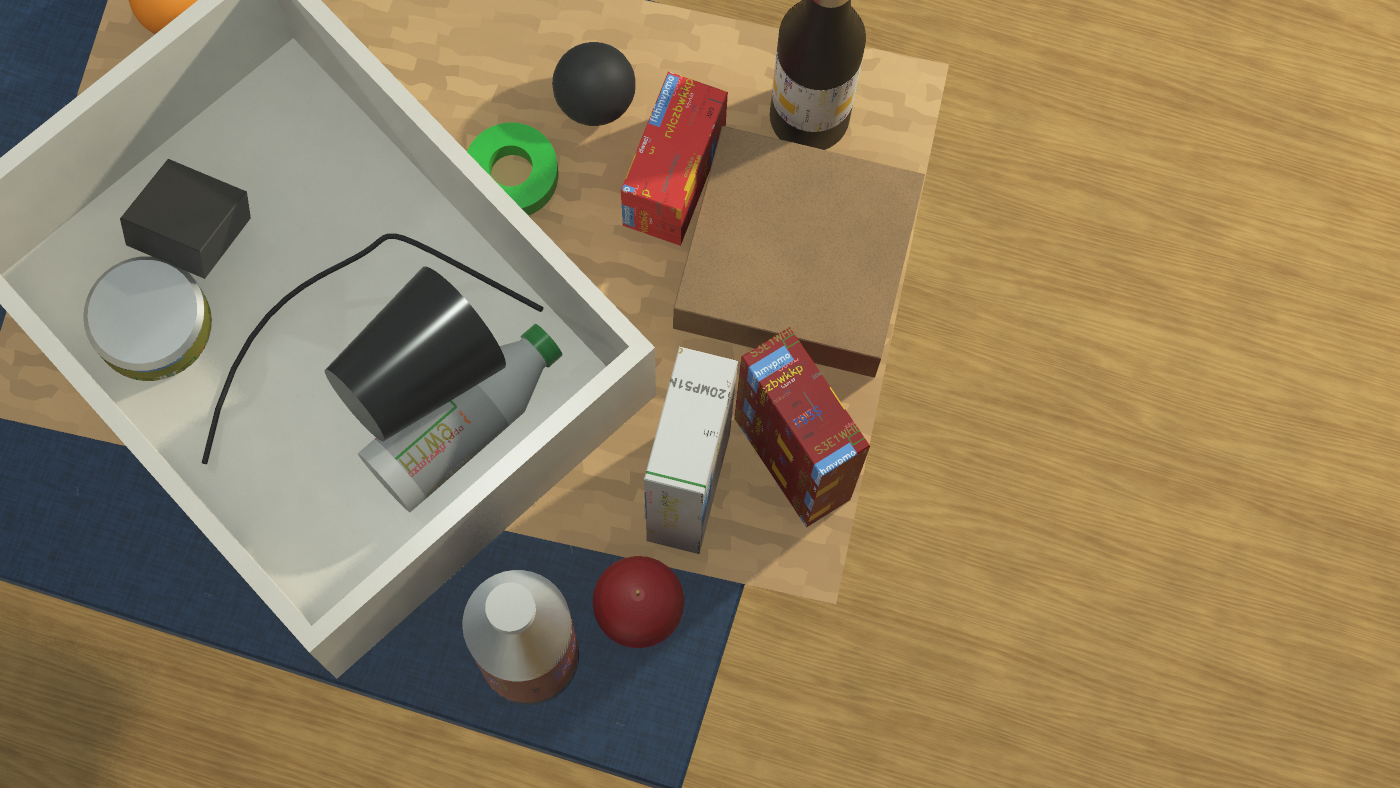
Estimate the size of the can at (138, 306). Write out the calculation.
True size: about 8.9 cm
Opposite edges: (110, 268), (185, 368)
Size in pixels = sqrt((185 - 110)^2 + (368 - 268)^2) = 125 px
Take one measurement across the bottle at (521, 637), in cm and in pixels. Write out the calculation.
True size: about 6.6 cm
Opposite edges: (475, 661), (569, 614)
Size in pixels = sqrt((569 - 475)^2 + (661 - 614)^2) = 105 px
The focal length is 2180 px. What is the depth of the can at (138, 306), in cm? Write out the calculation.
Depth = focal length * true size / size in pixels = 2180 * 8.9 / 125 = 155.2 cm
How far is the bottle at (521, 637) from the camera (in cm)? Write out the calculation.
Depth = focal length * true size / size in pixels = 2180 * 6.6 / 105 = 137.0 cm
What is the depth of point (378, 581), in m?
1.41
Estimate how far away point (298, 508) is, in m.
1.54
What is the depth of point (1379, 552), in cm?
230.7
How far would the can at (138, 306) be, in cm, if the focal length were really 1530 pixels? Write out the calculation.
Depth = focal length * true size / size in pixels = 1530 * 8.9 / 125 = 108.9 cm
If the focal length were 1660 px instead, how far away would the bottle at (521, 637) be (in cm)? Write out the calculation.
Depth = focal length * true size / size in pixels = 1660 * 6.6 / 105 = 104.3 cm
